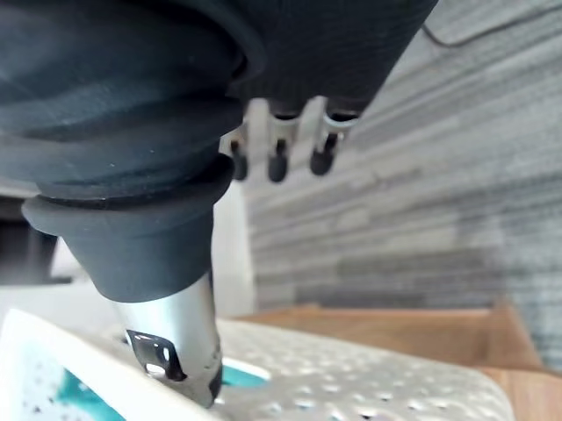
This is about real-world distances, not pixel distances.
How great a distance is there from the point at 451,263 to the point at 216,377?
1.732 ft

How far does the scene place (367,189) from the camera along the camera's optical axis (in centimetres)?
61.8

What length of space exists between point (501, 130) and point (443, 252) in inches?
9.31

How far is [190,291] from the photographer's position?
79mm

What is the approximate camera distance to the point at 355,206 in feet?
2.089

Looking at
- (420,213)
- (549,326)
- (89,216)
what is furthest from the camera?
(420,213)

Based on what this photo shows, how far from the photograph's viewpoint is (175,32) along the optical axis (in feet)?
0.112

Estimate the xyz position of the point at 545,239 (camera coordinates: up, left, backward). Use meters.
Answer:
(-0.028, -0.429, -0.411)

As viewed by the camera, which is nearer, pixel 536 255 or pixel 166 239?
pixel 166 239

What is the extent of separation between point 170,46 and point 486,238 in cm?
57.9

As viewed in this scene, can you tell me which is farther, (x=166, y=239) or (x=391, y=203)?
(x=391, y=203)

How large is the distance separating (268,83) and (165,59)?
0.026 meters

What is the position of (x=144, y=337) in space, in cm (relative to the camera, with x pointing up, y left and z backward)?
(-3.6, 4.0, -8.3)

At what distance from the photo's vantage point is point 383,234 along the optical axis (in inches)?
22.99

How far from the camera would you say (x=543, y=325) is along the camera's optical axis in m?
0.400

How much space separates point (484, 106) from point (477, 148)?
0.079m

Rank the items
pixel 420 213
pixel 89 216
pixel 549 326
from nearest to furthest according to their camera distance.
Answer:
1. pixel 89 216
2. pixel 549 326
3. pixel 420 213

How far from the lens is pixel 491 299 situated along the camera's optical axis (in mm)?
448

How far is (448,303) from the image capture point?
0.490 metres

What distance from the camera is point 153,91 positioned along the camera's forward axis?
0.039 metres

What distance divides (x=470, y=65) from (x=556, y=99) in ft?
0.513

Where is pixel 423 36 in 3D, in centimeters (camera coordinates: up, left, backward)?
(39.5, -32.1, -56.2)

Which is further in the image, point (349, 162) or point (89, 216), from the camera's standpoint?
point (349, 162)
